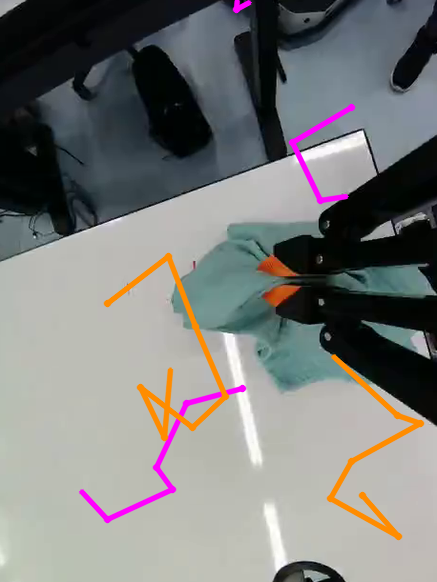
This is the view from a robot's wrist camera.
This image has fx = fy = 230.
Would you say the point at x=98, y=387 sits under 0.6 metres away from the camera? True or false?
True

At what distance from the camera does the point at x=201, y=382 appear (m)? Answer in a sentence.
I'd estimate 0.274 metres.

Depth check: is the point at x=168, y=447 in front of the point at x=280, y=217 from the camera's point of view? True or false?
False

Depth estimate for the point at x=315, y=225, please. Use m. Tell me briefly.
Around 0.233 metres.

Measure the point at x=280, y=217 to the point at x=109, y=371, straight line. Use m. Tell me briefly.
Approximately 0.282 metres.

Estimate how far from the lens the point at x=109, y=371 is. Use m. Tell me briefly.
Looks like 0.301 metres.

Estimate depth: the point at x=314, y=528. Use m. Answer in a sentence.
The camera is 0.251 metres from the point at x=314, y=528.

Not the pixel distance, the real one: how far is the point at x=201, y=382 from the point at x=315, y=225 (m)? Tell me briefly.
Close to 0.219 metres.

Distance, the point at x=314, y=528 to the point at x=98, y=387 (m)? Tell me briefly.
Just about 0.302 metres.

